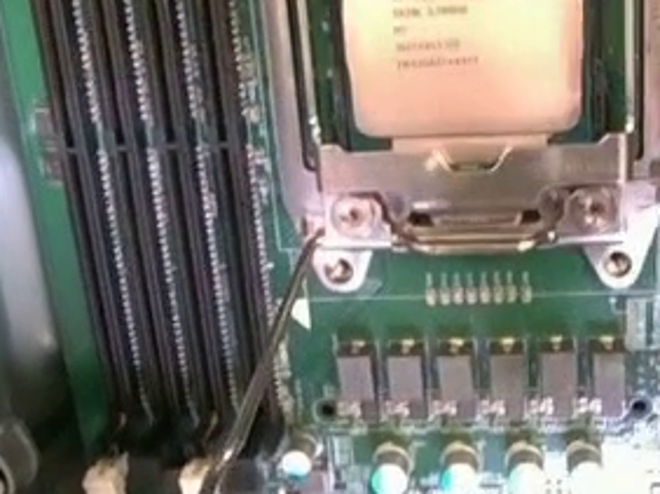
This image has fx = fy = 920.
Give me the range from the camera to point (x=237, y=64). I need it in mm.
From where the picture was taken, point (x=237, y=64) is about 183 millimeters away.
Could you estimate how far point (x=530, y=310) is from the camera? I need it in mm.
The camera's distance to point (x=530, y=310) comes out to 185 millimeters.
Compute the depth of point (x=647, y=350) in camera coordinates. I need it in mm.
In camera coordinates, point (x=647, y=350) has a depth of 182 millimeters.
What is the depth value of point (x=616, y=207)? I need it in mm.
The distance between the lens and point (x=616, y=207) is 171 millimeters.
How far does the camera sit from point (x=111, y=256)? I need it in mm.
Measured from the camera, point (x=111, y=256) is 200 millimeters away.
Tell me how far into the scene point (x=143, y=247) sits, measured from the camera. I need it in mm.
In camera coordinates, point (x=143, y=247) has a depth of 197 millimeters.
